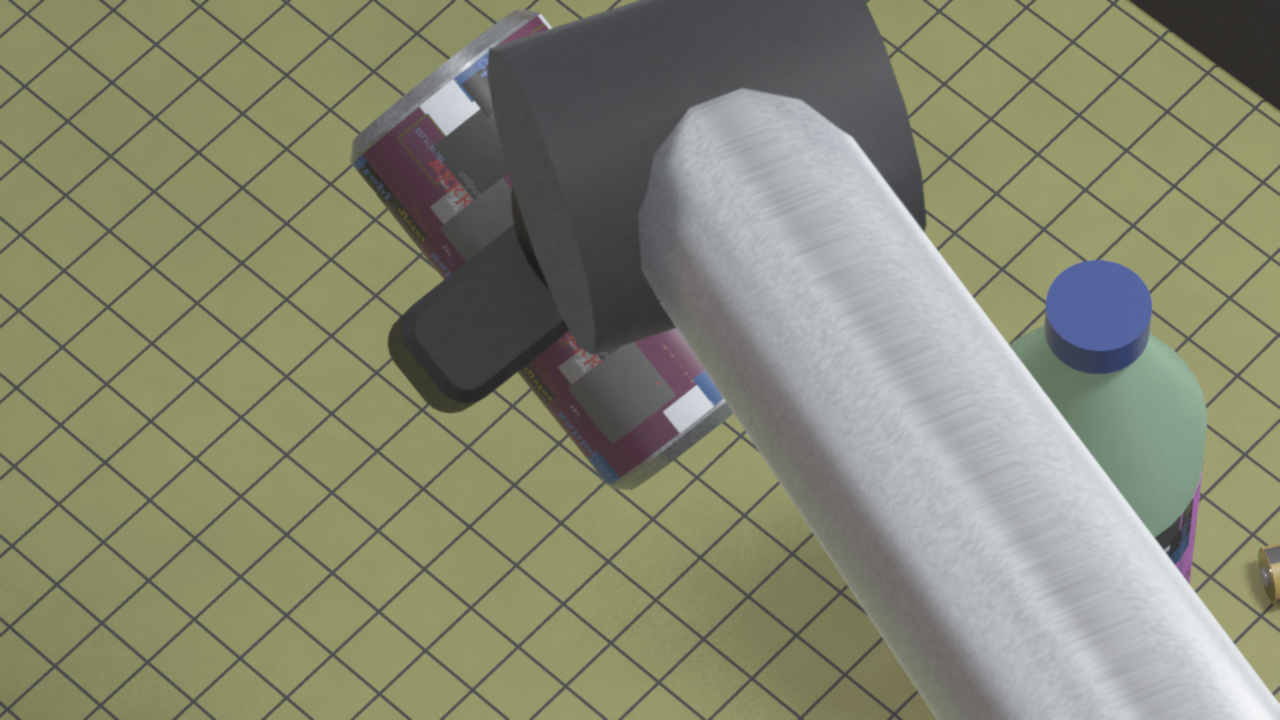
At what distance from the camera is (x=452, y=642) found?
1.81m

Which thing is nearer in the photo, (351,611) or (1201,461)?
(1201,461)

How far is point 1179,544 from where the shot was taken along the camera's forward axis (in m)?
1.70

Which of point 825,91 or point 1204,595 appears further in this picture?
point 1204,595

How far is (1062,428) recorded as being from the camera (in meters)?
1.14

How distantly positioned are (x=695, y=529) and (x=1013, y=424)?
70.3cm

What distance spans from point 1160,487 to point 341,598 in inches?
11.61

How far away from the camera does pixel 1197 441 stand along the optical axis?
1666 mm

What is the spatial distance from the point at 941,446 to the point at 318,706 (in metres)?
0.70

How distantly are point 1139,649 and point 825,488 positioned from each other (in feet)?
0.34

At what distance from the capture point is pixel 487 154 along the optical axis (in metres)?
1.54

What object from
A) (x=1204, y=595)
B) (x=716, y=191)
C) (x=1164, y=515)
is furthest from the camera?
(x=1204, y=595)

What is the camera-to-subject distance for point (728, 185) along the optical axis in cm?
121.2

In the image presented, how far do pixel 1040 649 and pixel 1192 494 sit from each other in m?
0.62

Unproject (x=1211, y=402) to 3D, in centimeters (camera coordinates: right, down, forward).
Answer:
(18.4, 1.4, 184.4)

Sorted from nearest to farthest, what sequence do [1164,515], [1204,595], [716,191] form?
[716,191], [1164,515], [1204,595]

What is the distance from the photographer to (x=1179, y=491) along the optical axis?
166.6 cm

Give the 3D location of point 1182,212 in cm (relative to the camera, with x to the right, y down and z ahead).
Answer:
(17.8, -4.8, 188.1)

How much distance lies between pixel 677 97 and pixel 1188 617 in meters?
0.22

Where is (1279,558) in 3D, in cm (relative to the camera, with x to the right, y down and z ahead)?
(20.0, 6.2, 179.4)

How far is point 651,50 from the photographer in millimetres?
1244

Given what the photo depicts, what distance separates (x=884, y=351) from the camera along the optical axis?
3.777 ft
